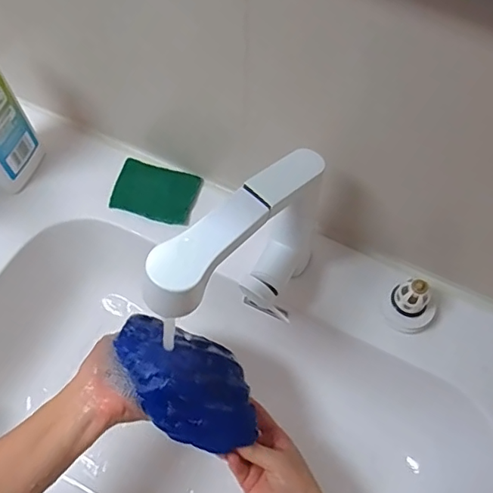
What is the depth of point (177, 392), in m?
0.476
